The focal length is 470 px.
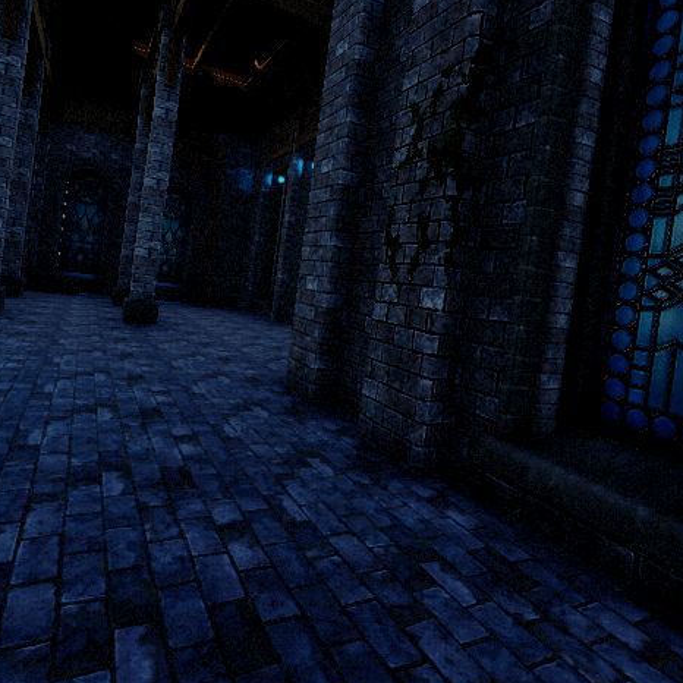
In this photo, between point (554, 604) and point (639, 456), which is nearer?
point (554, 604)

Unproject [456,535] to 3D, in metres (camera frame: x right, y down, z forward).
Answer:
(0.72, 1.19, 3.04)

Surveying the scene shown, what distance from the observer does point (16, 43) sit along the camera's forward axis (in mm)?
8945

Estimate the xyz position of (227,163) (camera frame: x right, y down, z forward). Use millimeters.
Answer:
(-4646, -7346, 18644)

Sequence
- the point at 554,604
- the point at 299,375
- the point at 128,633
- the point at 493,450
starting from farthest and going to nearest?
the point at 299,375, the point at 493,450, the point at 554,604, the point at 128,633

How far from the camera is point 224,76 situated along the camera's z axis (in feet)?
55.3

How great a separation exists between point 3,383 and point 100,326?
5.08 metres

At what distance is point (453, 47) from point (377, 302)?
2321 mm

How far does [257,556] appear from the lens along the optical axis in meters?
2.55

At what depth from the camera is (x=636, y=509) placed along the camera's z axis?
2.40 metres

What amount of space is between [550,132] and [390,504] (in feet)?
8.90

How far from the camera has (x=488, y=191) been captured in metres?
3.72

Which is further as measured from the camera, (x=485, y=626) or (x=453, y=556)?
(x=453, y=556)

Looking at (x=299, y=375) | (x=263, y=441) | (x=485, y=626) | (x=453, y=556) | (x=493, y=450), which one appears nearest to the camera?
(x=485, y=626)

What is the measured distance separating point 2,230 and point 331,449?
30.3 feet

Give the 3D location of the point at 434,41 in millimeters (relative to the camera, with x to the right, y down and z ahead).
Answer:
(836, -2686, 3954)

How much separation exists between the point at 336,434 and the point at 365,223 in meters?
2.40

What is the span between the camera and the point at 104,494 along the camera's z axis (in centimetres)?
296

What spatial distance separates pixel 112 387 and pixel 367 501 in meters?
3.41

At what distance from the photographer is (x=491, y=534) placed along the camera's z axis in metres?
3.12

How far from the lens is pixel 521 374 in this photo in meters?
3.16

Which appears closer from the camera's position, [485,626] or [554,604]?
[485,626]

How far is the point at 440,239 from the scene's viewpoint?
12.4 ft
